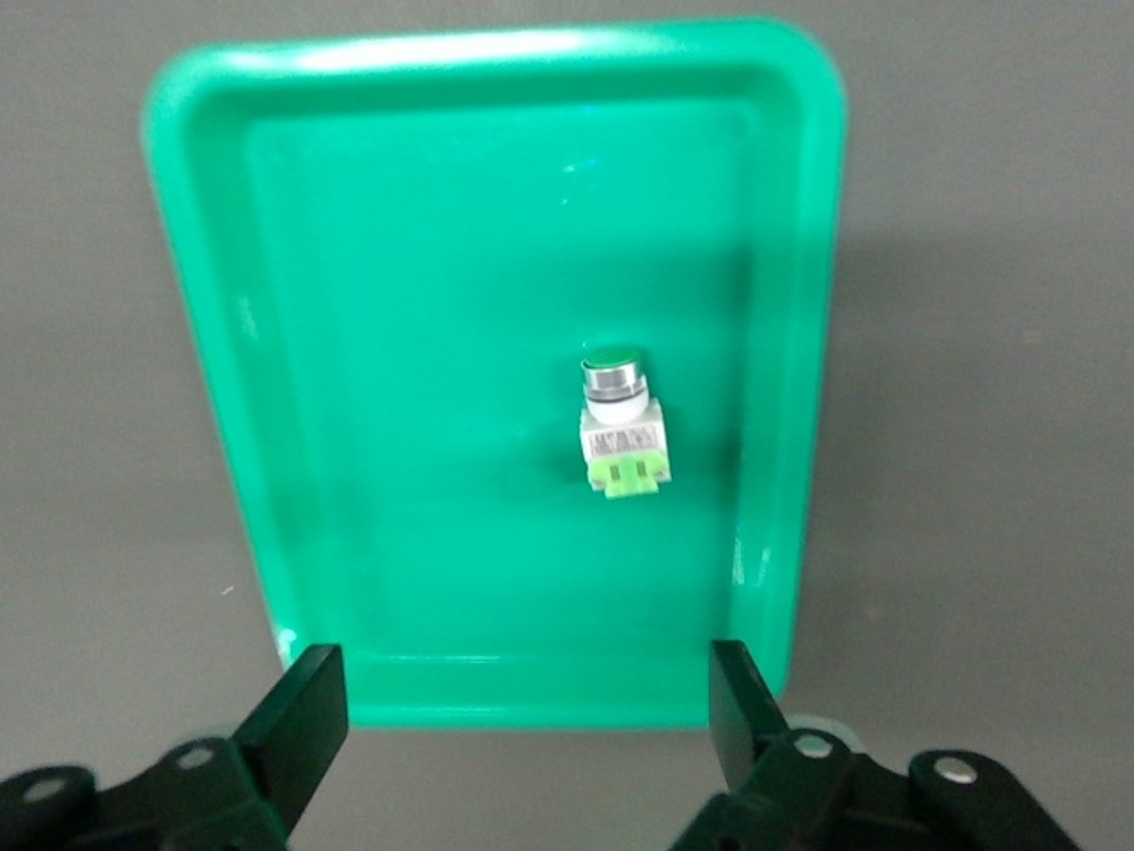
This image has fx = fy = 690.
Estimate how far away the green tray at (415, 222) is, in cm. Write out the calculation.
Real size ≈ 26.2 cm
Opposite edges: (211, 393), (818, 368)
Size in the image = √((818 − 211)² + (393 − 368)²) = 608 px
Depth = focal length × real size ÷ size in the image = 690 × 26.2 ÷ 608 = 29.7 cm
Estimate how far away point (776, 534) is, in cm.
31.8
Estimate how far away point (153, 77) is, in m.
0.28
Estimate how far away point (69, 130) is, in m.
0.28
